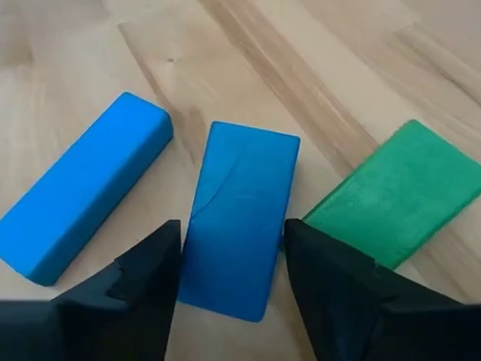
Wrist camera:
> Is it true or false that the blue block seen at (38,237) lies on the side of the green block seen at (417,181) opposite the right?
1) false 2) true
2) true
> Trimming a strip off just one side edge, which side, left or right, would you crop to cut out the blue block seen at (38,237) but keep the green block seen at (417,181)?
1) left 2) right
1) left
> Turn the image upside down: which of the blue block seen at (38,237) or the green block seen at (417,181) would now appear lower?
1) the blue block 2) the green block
2) the green block
